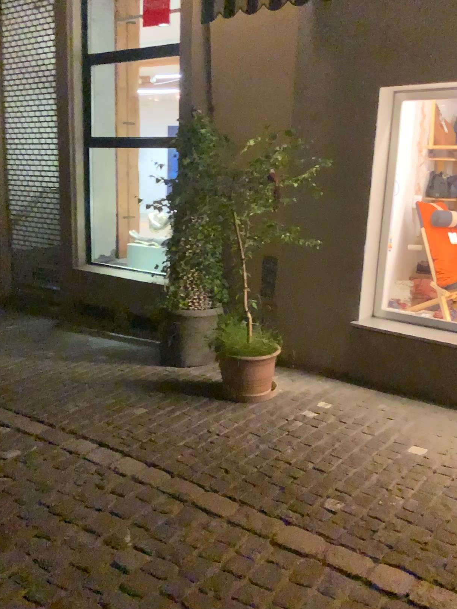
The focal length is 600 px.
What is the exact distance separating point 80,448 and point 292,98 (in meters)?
3.13

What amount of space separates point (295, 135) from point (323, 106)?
299 mm

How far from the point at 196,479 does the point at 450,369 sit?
2.05 m

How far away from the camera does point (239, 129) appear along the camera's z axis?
4907mm

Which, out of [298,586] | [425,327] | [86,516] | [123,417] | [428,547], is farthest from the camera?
[425,327]

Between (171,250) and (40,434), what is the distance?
5.27 feet

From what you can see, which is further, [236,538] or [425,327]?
[425,327]

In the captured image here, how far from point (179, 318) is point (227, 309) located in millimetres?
395

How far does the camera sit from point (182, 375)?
189 inches

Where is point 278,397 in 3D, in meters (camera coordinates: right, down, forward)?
(0.37, 0.69, 4.45)

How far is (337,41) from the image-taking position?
179 inches

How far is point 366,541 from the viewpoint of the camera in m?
2.76

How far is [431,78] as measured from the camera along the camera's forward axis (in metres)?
4.15

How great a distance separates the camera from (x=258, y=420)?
4057mm

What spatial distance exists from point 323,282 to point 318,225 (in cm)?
46

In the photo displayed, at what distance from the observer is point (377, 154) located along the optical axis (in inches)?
177

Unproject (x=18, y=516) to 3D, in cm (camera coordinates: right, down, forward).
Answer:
(-102, 103, 290)

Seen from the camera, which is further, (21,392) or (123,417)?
(21,392)

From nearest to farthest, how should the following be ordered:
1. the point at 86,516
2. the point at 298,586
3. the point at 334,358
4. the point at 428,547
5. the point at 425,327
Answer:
the point at 298,586 < the point at 428,547 < the point at 86,516 < the point at 425,327 < the point at 334,358

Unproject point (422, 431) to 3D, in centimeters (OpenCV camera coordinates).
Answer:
(123, 81, 383)

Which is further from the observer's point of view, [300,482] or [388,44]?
[388,44]

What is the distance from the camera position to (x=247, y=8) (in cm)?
355

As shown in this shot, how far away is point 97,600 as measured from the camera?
7.68 ft
